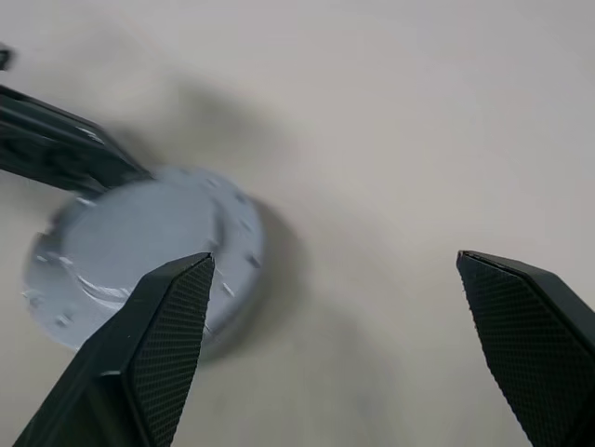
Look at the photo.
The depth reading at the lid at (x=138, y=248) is 145 millimeters.
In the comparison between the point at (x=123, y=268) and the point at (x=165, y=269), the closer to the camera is the point at (x=165, y=269).
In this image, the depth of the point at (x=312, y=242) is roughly 181 millimeters.
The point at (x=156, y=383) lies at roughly 63 millimeters from the camera.
